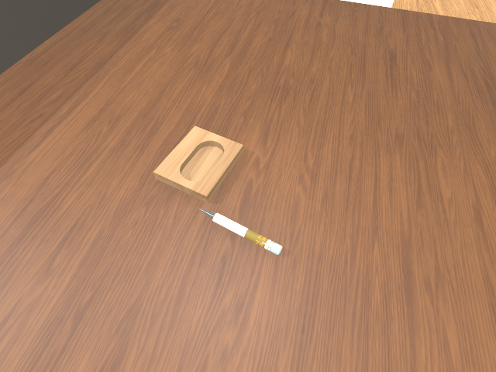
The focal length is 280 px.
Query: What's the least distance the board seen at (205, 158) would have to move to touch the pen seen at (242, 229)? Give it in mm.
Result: 13 mm
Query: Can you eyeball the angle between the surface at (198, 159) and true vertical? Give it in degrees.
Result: 89°
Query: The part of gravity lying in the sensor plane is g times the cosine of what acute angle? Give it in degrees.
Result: 55°
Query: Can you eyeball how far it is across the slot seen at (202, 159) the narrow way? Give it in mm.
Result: 38 mm
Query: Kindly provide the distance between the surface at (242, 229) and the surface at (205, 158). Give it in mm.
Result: 116 mm
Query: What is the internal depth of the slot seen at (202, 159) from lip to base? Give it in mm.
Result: 10 mm
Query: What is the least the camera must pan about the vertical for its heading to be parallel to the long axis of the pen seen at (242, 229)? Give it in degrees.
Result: 64°
